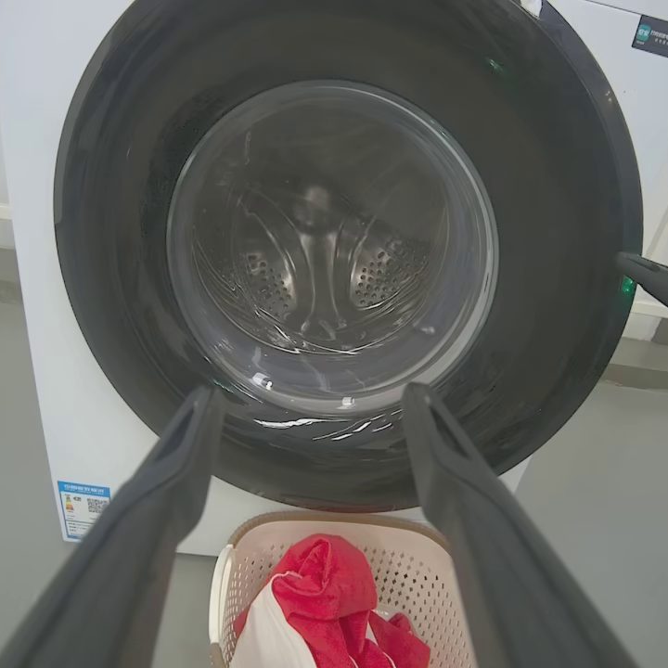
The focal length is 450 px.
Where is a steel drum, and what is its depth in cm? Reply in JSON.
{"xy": [320, 271], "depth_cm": 49.0}
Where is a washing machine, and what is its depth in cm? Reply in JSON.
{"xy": [80, 445], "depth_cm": 54.9}
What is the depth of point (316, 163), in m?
0.429
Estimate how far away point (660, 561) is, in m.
0.797
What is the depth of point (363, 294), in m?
0.496
